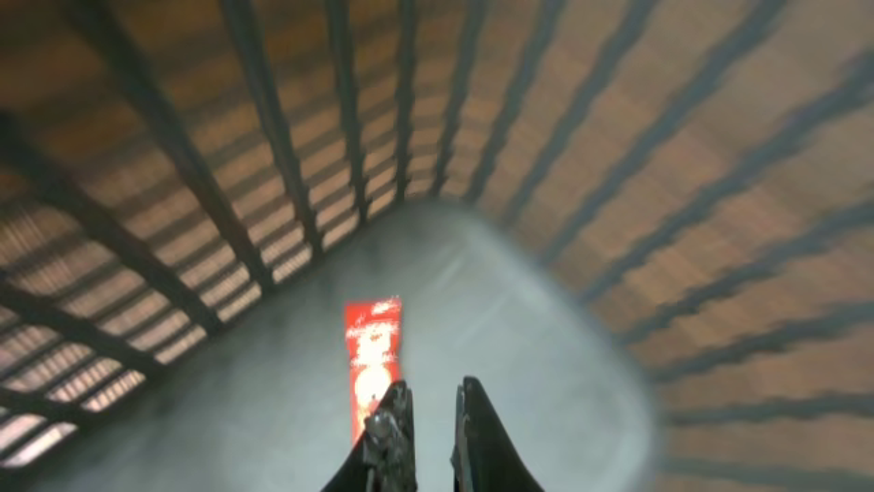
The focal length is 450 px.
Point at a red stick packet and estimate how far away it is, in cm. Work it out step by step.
Position in the image: (372, 316)
Edges: (350, 369), (399, 369)
Span in pixels = 399 - 350 = 49 px
Real span ≈ 2.9 cm
Depth = focal length × real span / span in pixels = 450 × 2.9 / 49 = 26.6 cm
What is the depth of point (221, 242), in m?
0.207
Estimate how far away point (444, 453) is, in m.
0.251
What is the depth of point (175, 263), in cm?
19.5
